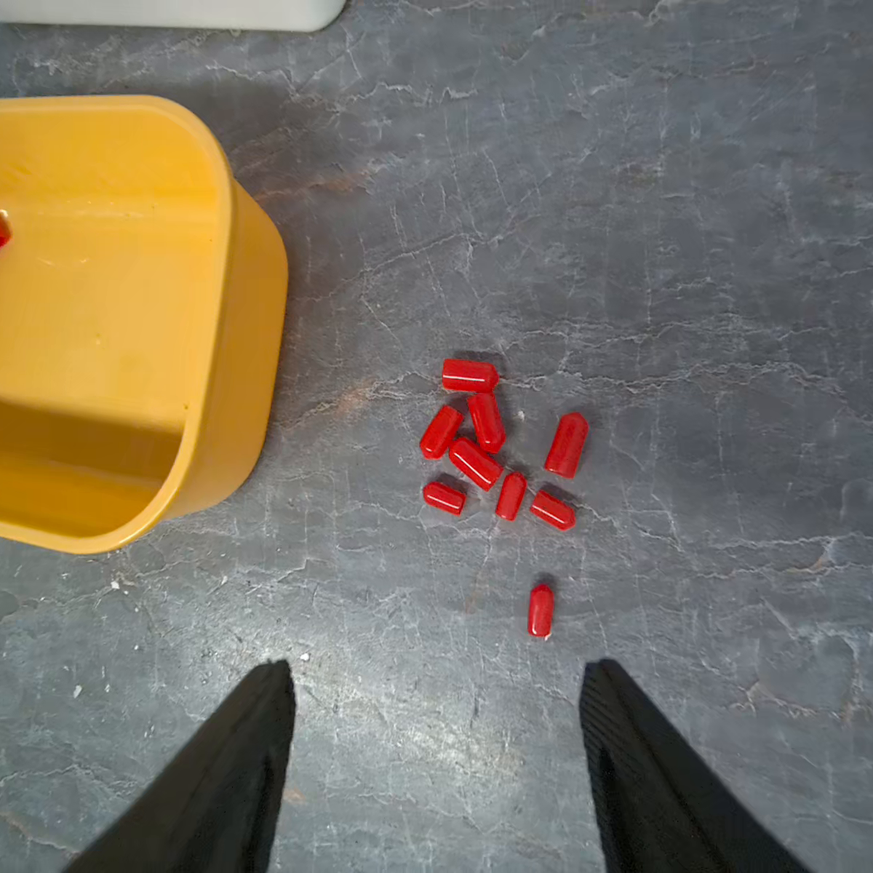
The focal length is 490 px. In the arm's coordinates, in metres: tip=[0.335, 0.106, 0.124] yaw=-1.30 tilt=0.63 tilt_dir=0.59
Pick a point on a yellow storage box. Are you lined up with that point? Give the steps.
Yellow storage box: at (40, 401)
Spot straight below the gripper: (498, 588)
Gap right in the picture ≈ -0.250 m
Gap up in the picture ≈ 0.081 m
Picture right, in the arm's axes = (cos(yaw), sin(yaw)) = (cos(-1.30), sin(-1.30)) = (0.267, -0.964)
Picture up, in the arm's axes = (-sin(yaw), cos(yaw)) = (0.964, 0.267)
Move = gap right · picture right + gap up · picture up = -0.250 · (0.267, -0.964) + 0.081 · (0.964, 0.267) = (0.011, 0.263) m
Target = tip + move = (0.335, 0.106) + (0.011, 0.263) = (0.346, 0.369) m
Distance to move = √(0.011² + 0.263²) = 0.263 m
Lined up (within 0.02 m)? 0.263 ≥ 0.02, so no
